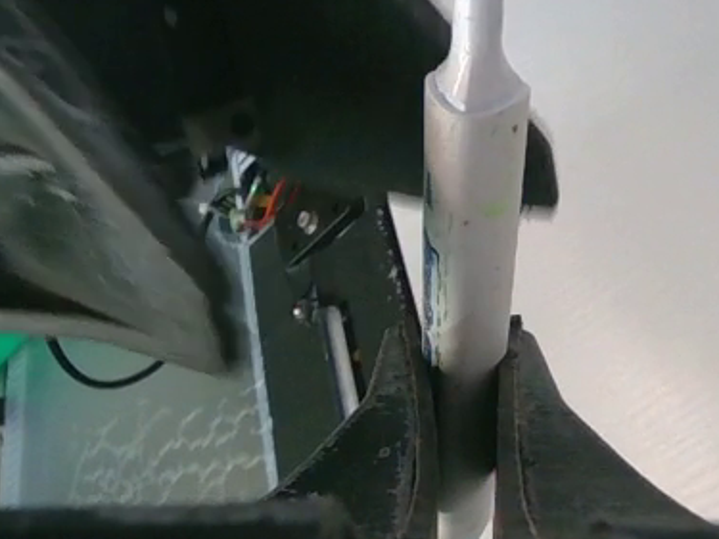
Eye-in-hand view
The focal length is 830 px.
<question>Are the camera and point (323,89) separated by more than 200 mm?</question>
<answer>no</answer>
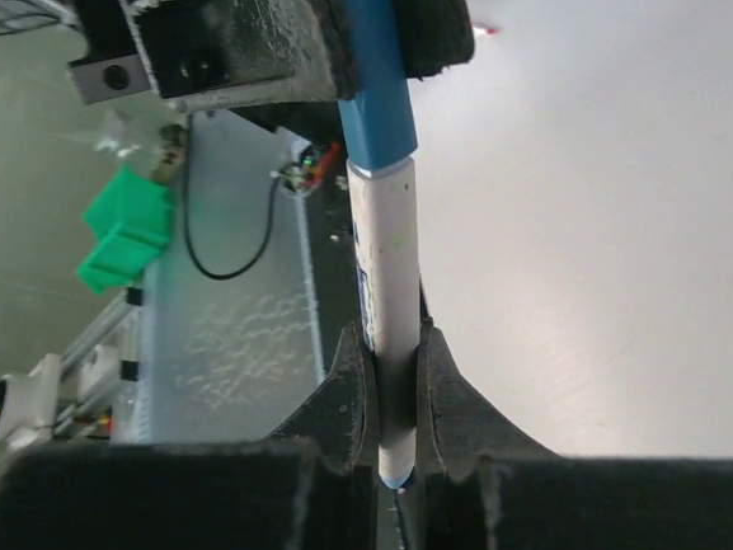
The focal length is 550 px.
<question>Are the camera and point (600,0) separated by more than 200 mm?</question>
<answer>yes</answer>
